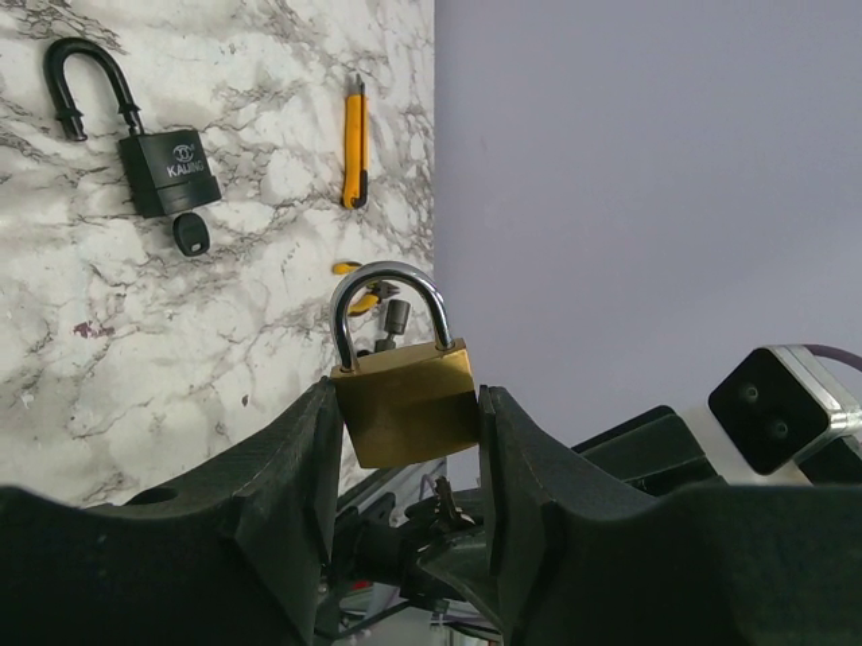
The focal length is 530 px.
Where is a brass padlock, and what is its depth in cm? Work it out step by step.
Location: (408, 407)
Endpoints: (331, 377), (465, 347)
Apparent size = √((465 - 331)² + (377 - 347)²) = 137 px
Real size ≈ 3.6 cm
Distance = focal length · real size / apparent size = 530 · 3.6 / 137 = 13.9 cm
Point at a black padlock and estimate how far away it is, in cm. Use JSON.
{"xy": [171, 181], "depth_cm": 32.3}
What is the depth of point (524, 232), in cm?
82.4
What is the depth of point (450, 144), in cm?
85.1
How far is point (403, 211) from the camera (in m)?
0.728
